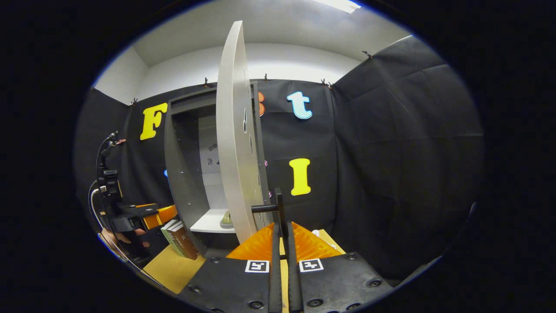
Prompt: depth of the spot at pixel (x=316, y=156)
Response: The depth is 106.9cm.

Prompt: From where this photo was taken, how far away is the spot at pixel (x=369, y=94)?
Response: Maybe 63.3cm.

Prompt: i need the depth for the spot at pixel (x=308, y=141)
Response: The spot at pixel (x=308, y=141) sits about 105.0cm away.

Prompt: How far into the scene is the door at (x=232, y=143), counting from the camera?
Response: Roughly 10.2cm.

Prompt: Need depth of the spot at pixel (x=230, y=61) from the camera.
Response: It's 10.2cm away.

